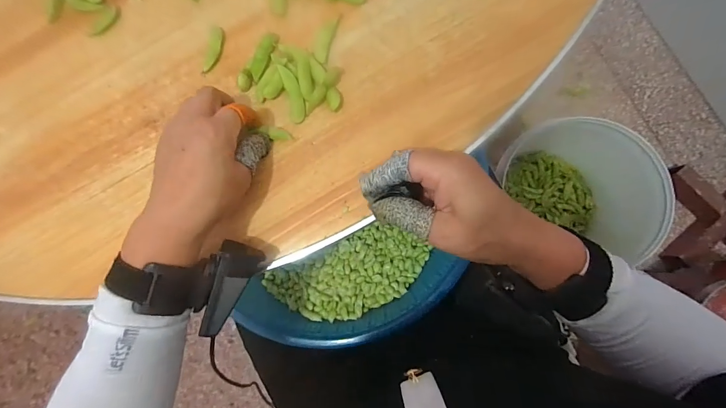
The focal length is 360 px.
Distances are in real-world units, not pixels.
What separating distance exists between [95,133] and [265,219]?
194 millimetres

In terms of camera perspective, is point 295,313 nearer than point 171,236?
No

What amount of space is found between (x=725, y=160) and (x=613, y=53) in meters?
0.440

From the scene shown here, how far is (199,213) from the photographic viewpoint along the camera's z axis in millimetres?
258

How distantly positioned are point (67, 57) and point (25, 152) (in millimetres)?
105

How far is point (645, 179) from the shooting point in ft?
2.359

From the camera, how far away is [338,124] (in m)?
0.327

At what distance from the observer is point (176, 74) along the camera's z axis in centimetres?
34.9

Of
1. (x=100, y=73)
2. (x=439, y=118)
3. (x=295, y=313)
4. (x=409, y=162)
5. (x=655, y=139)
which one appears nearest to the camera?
(x=409, y=162)

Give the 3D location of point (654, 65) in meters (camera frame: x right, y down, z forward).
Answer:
(0.871, -0.414, 1.058)

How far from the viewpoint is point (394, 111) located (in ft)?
1.061

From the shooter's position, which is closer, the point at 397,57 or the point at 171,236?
the point at 171,236

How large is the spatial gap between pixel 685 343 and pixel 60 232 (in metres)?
0.518

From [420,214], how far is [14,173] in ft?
1.321

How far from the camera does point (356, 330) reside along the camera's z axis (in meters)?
0.462

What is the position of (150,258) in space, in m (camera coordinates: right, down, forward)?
(-0.144, 0.037, 0.243)

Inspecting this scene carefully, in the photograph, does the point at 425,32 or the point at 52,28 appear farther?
the point at 52,28

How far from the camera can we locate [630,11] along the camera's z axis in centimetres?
107.7

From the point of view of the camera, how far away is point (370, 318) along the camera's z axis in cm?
48.0

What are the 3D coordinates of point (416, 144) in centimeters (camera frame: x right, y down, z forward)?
(4.8, -5.3, 31.4)

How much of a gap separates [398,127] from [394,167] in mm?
86

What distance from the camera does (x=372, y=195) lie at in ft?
0.861

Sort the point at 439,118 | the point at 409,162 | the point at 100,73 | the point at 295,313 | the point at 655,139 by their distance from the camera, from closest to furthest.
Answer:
1. the point at 409,162
2. the point at 439,118
3. the point at 100,73
4. the point at 295,313
5. the point at 655,139
